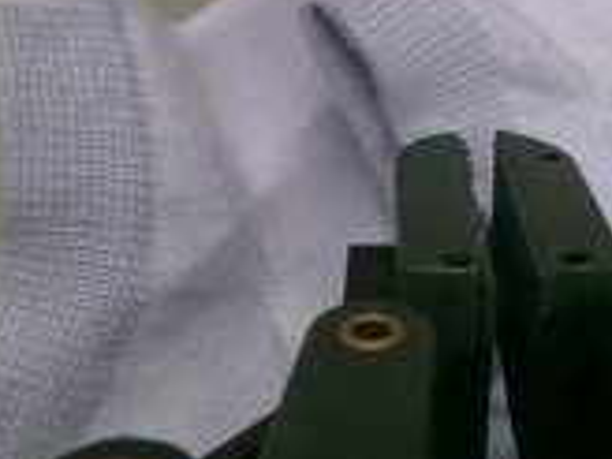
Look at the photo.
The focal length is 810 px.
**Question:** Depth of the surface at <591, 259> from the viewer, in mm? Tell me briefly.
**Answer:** The distance between the lens and the surface at <591, 259> is 71mm.

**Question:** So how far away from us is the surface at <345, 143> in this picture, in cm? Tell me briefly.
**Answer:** The camera sees the surface at <345, 143> at a depth of 10.5cm.

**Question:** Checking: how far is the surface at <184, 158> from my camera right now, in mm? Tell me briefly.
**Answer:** The depth of the surface at <184, 158> is 90mm.

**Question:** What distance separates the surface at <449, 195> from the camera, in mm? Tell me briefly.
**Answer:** From where the picture was taken, the surface at <449, 195> is about 82mm away.

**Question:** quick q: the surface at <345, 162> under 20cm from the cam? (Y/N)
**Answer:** Y

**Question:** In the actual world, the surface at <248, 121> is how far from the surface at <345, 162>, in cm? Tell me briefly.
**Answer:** The actual distance between the surface at <248, 121> and the surface at <345, 162> is close to 1.4cm.

